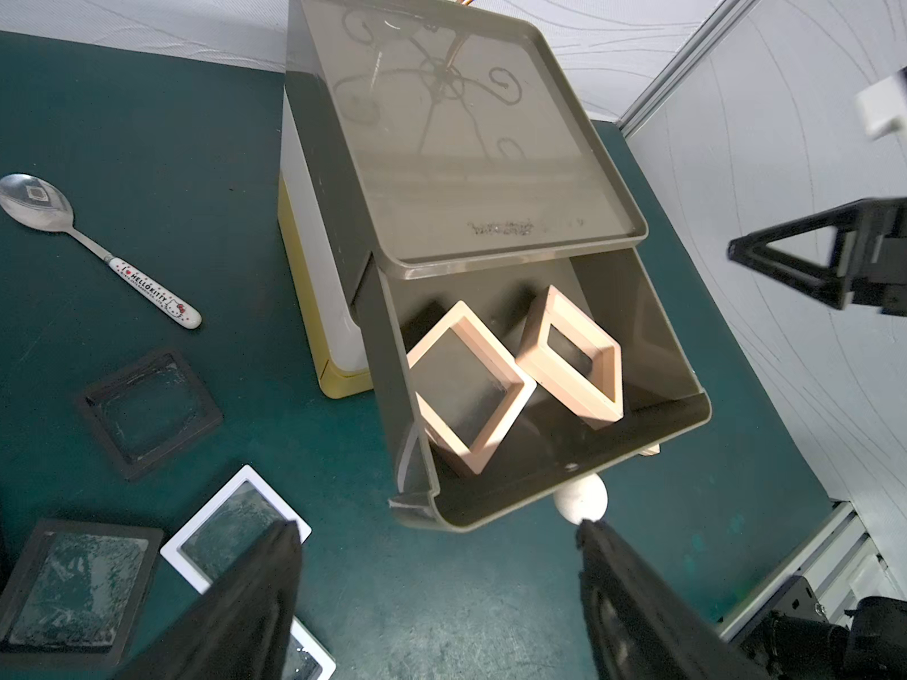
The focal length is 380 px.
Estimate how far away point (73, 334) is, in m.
0.29
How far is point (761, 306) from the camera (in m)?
0.65
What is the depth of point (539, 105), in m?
0.27
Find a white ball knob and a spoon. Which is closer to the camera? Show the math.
White ball knob: at (580, 499), depth ≈ 19.9 cm
Spoon: at (28, 196), depth ≈ 29.6 cm
Comparison: 19.9 < 29.6
Closer: white ball knob
